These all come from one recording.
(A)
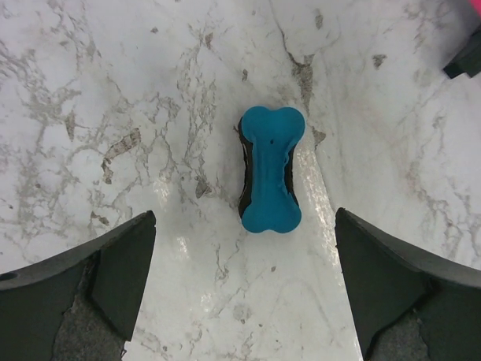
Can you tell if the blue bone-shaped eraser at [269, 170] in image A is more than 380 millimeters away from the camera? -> no
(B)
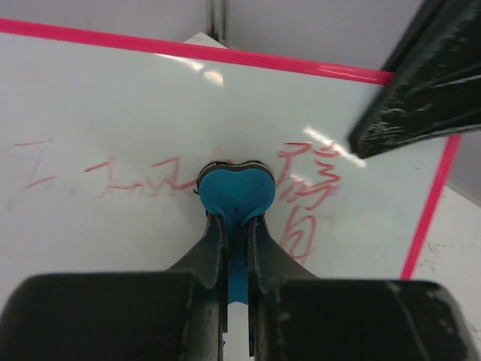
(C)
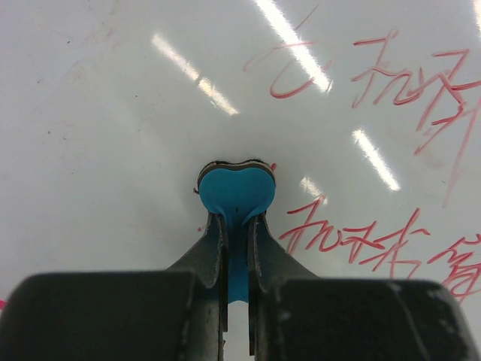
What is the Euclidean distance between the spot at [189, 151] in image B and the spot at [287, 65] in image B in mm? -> 59 millimeters
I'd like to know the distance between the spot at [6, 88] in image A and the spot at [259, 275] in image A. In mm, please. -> 195 millimeters
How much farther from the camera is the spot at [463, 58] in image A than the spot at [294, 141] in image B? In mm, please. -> 27 millimeters
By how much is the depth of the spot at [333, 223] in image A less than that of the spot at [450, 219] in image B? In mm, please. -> 146 millimeters
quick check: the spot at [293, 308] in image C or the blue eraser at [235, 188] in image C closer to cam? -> the spot at [293, 308] in image C
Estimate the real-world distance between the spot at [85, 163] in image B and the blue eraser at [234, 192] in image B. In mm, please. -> 78 millimeters
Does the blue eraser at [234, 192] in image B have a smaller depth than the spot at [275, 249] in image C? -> no
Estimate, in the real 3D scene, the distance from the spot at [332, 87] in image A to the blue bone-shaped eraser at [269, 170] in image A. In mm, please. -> 69 millimeters
